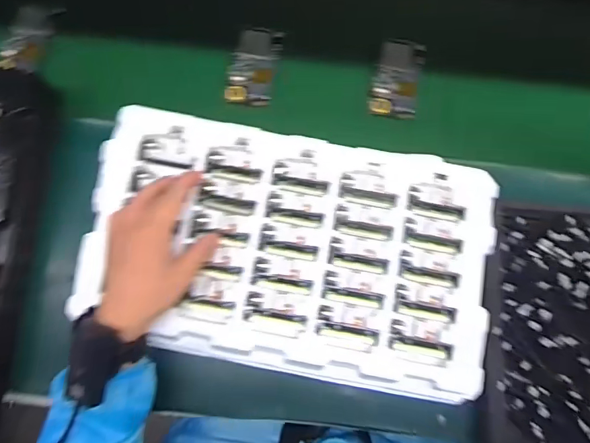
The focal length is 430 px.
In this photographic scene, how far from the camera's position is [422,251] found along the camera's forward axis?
492 millimetres

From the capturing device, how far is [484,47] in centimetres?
60.8

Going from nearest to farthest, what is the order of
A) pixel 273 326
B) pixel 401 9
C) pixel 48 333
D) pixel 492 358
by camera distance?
pixel 273 326 < pixel 492 358 < pixel 48 333 < pixel 401 9

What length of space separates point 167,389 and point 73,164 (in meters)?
0.317

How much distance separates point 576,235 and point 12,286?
67.2 centimetres

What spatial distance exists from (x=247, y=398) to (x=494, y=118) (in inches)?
19.97

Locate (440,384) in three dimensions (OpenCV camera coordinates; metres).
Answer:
(0.148, 0.166, 0.449)

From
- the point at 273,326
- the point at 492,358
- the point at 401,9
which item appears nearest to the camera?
the point at 273,326

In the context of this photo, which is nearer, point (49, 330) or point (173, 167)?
point (173, 167)

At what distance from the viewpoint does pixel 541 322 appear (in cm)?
48.3

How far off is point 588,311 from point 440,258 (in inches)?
6.13

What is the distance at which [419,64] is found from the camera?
62.1 centimetres

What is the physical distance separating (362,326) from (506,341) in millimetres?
172

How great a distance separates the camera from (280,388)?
506 mm

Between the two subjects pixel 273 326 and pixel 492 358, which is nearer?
pixel 273 326

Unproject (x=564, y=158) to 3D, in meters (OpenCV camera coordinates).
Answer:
(0.366, -0.086, 0.605)

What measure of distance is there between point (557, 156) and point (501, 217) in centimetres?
14.6

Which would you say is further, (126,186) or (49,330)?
(49,330)

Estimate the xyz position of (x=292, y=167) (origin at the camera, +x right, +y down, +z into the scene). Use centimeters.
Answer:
(-0.3, -6.1, 49.8)

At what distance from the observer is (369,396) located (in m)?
0.515

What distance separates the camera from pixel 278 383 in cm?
50.8

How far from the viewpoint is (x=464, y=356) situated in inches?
17.86

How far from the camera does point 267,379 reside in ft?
1.667
